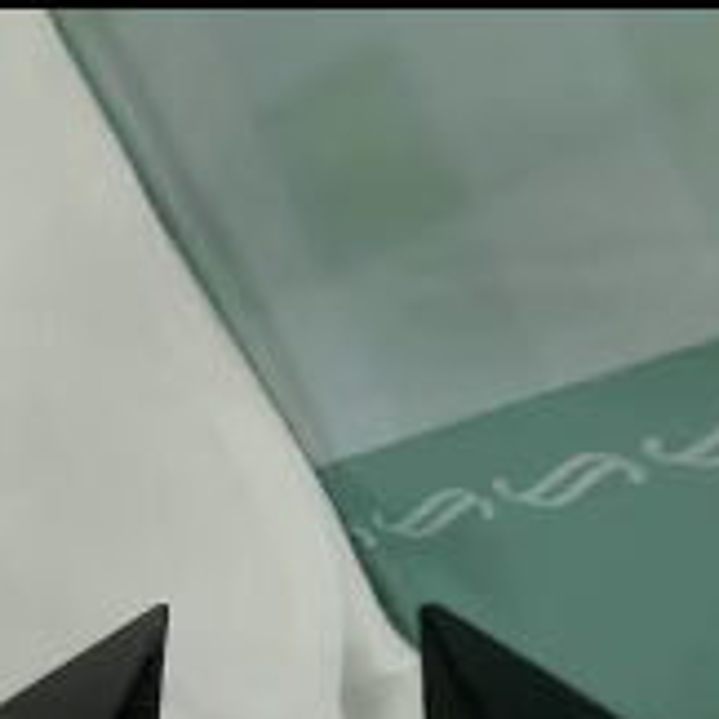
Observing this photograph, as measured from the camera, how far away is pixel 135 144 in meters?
0.269

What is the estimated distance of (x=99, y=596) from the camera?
334mm

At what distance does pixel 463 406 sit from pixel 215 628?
0.120m

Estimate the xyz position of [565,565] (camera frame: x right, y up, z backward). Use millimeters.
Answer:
(47, -47, -233)

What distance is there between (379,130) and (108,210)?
90 mm

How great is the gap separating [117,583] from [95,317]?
0.301ft

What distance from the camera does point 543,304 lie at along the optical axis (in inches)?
8.68

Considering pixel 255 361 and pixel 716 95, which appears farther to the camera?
pixel 255 361

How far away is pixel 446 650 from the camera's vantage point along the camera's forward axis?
173 mm

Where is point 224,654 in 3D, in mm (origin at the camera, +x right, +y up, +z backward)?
(-42, -91, -306)

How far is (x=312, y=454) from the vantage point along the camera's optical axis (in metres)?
0.265

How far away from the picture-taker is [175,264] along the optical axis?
273 mm

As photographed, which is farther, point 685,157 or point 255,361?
point 255,361

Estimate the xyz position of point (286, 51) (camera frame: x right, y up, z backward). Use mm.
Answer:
(-17, 71, -239)

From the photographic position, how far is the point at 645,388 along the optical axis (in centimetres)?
21.1

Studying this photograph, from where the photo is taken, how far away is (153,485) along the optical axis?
11.95 inches

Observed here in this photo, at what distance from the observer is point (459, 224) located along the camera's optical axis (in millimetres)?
226

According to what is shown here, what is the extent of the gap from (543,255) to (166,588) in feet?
0.545

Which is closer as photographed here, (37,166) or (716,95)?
(716,95)

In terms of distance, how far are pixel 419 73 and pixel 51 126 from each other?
11.6 centimetres

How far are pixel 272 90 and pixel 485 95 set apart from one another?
0.055 metres
